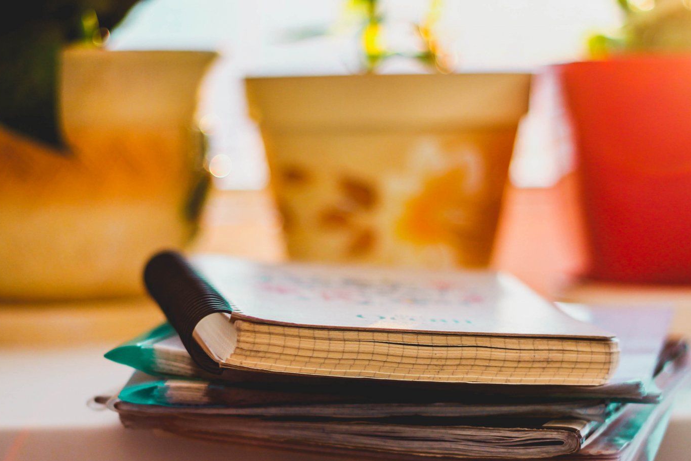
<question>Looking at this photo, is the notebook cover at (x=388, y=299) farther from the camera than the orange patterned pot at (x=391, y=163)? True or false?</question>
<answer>False</answer>
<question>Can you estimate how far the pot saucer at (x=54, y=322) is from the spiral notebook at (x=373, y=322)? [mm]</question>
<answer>226 mm</answer>
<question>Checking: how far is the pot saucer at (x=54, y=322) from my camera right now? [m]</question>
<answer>0.493 m</answer>
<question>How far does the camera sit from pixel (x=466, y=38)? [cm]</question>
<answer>71.1 cm</answer>
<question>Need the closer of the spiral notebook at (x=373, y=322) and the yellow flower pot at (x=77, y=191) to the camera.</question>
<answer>The spiral notebook</answer>
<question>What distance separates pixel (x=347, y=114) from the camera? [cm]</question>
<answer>52.9 cm</answer>
